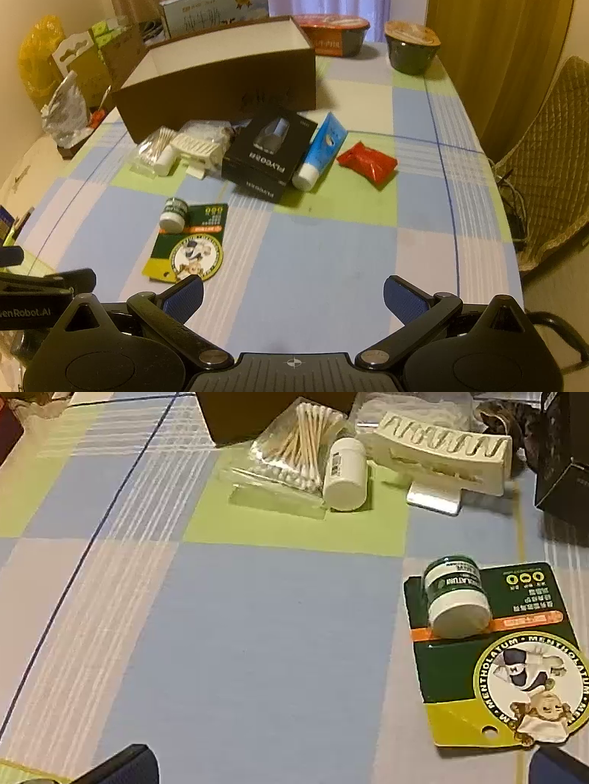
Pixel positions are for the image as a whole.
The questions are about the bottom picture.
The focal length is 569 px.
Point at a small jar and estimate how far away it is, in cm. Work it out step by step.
Location: (458, 596)
Edges: (447, 556), (463, 638)
Span in pixels = √((463 − 447)² + (638 − 556)²) = 84 px
Physical span ≈ 4.4 cm
Distance = focal length × physical span / span in pixels = 569 × 4.4 / 84 = 29.8 cm
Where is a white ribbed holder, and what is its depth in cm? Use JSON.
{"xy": [443, 454], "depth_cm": 32.4}
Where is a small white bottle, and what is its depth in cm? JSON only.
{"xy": [346, 474], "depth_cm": 34.2}
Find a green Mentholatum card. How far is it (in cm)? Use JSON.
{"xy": [496, 662], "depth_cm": 28.9}
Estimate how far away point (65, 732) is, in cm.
29.1
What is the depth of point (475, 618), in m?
0.286
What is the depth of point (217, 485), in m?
0.390
